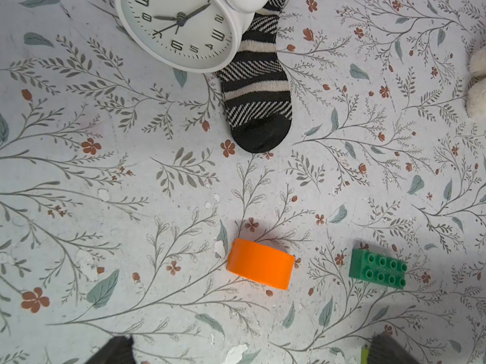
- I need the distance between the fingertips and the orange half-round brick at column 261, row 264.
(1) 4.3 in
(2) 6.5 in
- 2
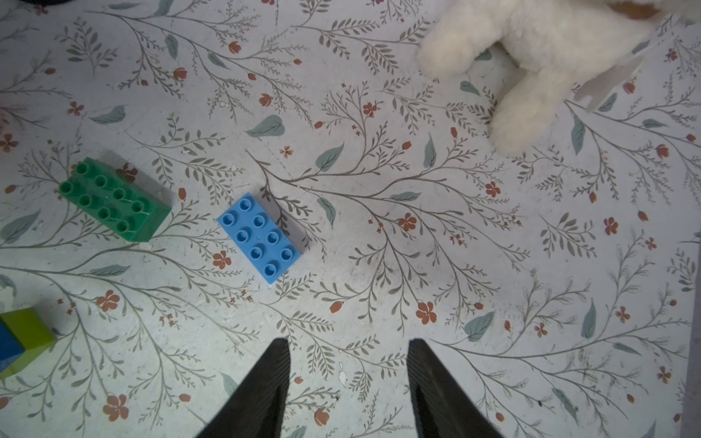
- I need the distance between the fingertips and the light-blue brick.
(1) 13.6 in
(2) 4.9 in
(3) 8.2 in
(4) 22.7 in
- 2
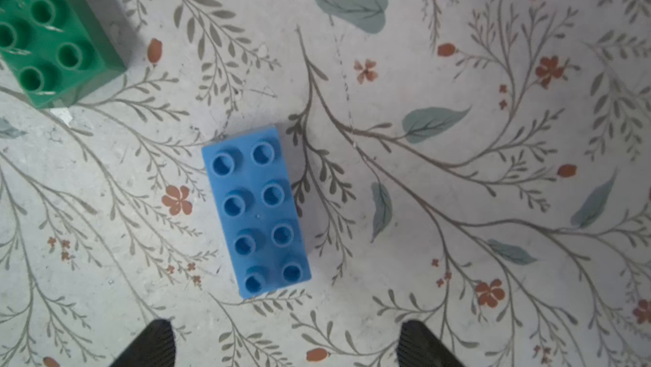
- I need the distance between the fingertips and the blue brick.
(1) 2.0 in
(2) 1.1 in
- 1
